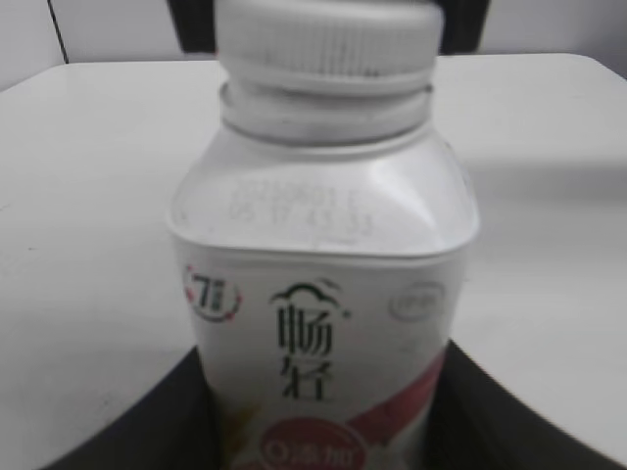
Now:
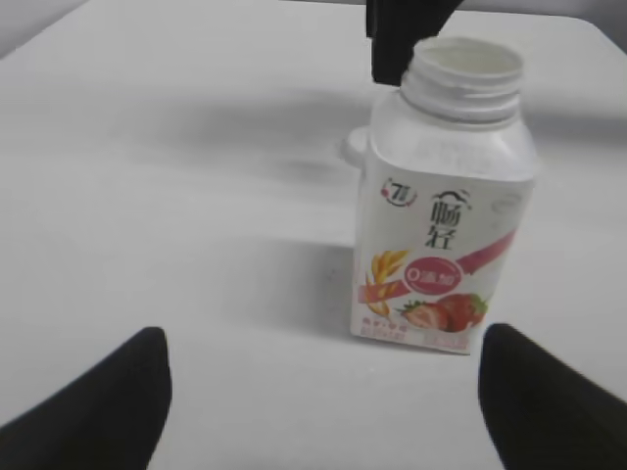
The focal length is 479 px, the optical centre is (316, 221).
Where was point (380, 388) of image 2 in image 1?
out of view
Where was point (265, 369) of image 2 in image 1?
out of view
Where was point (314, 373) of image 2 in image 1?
out of view
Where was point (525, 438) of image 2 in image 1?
on the gripper
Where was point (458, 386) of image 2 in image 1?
out of view
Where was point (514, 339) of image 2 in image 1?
on the gripper
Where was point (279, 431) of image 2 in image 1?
out of view
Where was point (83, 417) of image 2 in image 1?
on the gripper
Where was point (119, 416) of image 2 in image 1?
on the gripper
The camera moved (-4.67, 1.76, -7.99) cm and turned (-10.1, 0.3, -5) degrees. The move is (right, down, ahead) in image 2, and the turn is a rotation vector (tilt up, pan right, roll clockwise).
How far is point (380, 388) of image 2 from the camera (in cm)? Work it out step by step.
In image 1: out of view, so can't triangulate
Depth by eye ≈ 23.9 cm
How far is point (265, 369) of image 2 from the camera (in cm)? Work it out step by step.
In image 1: out of view, so can't triangulate
Depth by eye ≈ 24.1 cm
